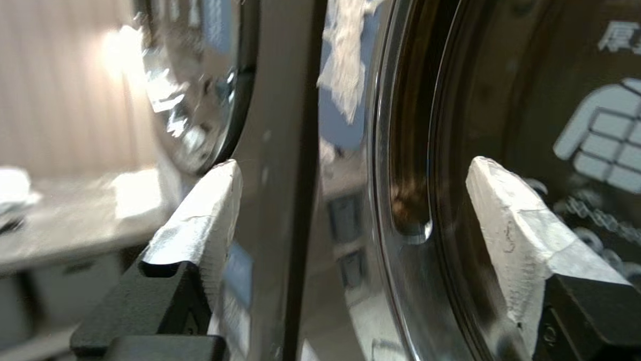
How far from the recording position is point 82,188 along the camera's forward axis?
1.261 meters

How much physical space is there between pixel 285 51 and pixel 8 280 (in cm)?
118.8

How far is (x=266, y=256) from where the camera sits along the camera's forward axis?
474mm

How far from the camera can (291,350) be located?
0.529 m

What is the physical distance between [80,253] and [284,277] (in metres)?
0.854

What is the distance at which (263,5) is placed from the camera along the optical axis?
357 millimetres

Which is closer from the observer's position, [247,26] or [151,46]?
[247,26]

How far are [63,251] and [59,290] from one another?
23.6 centimetres

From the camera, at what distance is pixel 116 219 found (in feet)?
3.700

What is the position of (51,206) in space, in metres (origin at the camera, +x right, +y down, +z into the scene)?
(-0.880, 0.086, 1.144)

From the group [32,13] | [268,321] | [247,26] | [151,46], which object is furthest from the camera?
[32,13]

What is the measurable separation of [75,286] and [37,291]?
0.097 m

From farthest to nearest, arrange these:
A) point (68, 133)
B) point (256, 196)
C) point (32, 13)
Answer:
point (68, 133) > point (32, 13) > point (256, 196)

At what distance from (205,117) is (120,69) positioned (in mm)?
1008

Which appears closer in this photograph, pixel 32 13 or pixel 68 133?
pixel 32 13

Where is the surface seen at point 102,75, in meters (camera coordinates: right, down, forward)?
(-0.790, -0.380, 1.262)

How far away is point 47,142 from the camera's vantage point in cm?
126.0

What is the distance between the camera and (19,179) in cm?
117.9

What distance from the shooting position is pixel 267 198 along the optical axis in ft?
1.435

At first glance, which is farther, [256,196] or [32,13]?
[32,13]

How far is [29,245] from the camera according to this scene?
97.9 cm

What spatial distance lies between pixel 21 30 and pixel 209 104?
1.061 metres

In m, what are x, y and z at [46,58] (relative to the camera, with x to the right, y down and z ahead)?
(-0.912, -0.405, 1.163)
